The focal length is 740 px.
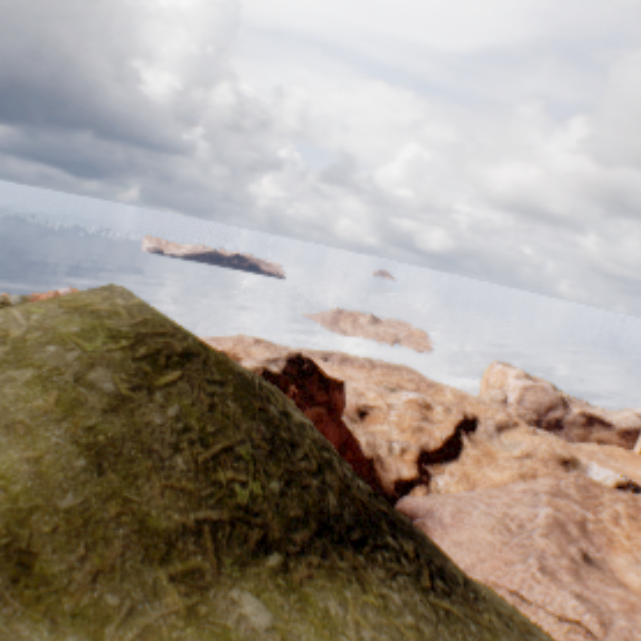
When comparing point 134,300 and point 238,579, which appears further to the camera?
point 134,300

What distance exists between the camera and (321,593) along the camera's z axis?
1995cm

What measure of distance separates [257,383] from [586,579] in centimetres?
2227

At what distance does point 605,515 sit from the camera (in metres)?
50.4

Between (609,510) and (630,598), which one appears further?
(609,510)

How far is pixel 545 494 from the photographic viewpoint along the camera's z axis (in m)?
50.3

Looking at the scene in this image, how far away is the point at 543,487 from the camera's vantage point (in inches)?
2053

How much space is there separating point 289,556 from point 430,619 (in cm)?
508

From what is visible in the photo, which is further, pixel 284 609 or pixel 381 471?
pixel 381 471

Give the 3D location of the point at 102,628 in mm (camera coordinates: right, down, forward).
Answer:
(-4344, 5946, 15390)

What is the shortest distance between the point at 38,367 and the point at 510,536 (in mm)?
32163

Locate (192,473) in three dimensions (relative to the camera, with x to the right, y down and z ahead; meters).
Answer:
(-3.51, 4.02, 20.51)

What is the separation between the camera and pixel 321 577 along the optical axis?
20569 mm

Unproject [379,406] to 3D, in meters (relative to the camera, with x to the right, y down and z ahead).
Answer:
(5.02, 7.41, 68.43)

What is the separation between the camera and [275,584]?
19.3 meters

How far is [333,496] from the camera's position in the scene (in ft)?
80.4

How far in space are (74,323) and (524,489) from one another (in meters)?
36.3

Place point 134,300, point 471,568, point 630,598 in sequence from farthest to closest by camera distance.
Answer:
point 471,568 > point 630,598 > point 134,300

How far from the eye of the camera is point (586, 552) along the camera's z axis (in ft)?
144

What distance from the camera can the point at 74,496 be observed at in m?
17.9

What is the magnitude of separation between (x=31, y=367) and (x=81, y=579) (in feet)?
23.7

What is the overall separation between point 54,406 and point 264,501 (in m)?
6.36

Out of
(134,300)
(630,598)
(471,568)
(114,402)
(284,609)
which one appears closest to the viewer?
(284,609)
